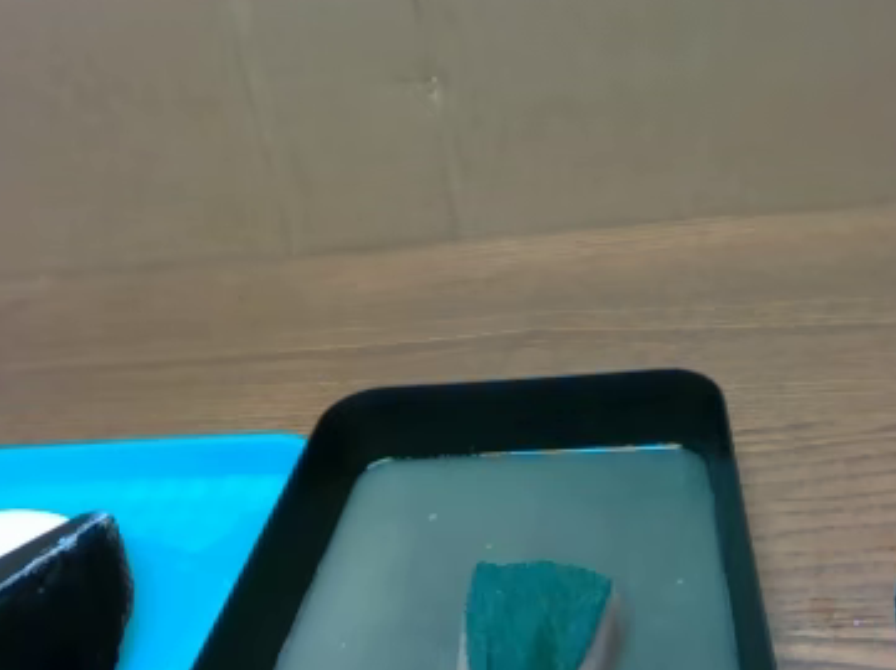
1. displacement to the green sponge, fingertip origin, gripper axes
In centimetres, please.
Right by 1.1 cm, down by 15.2 cm, forward by 13.2 cm
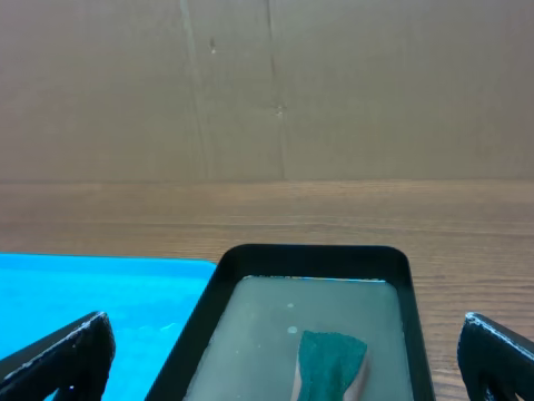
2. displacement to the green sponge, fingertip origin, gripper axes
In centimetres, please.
Right by 3.9 cm, down by 16.5 cm, forward by 14.4 cm
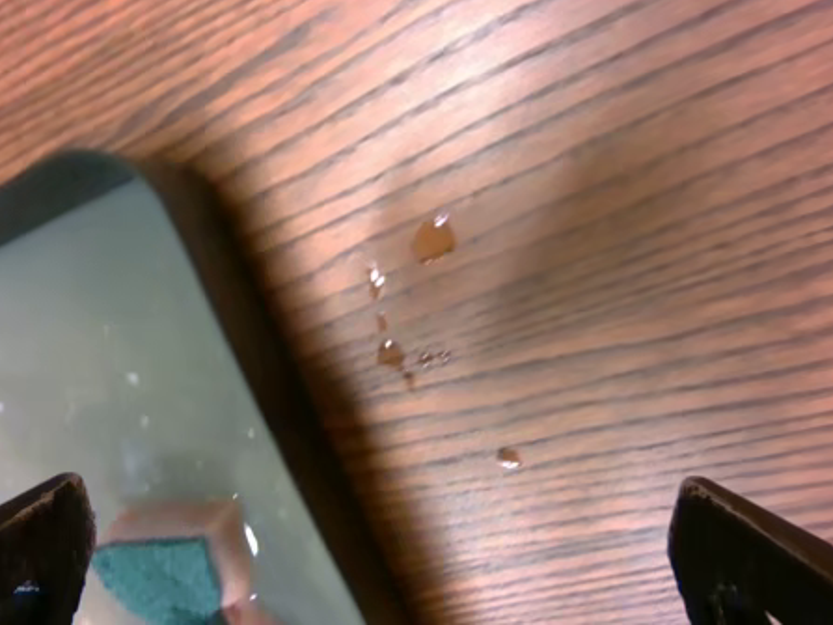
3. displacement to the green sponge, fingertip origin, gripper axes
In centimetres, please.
Left by 8.0 cm, down by 11.4 cm, forward by 8.2 cm
